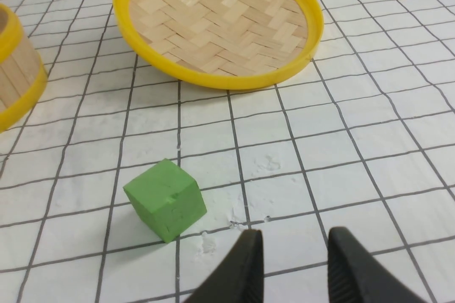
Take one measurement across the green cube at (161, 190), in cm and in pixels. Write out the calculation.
Physical size: about 4.8 cm
Edge pixels: (145, 171), (190, 226)
Size in the image = sqrt((190 - 145)^2 + (226 - 171)^2) = 71 px
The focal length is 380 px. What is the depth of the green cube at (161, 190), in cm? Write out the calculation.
Depth = focal length * physical size / size in the image = 380 * 4.8 / 71 = 25.7 cm
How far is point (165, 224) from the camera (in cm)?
24.5
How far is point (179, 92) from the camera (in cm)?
38.4
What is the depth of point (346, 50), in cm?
42.1
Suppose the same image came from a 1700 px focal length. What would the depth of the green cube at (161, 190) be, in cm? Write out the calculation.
Depth = focal length * physical size / size in the image = 1700 * 4.8 / 71 = 114.9 cm
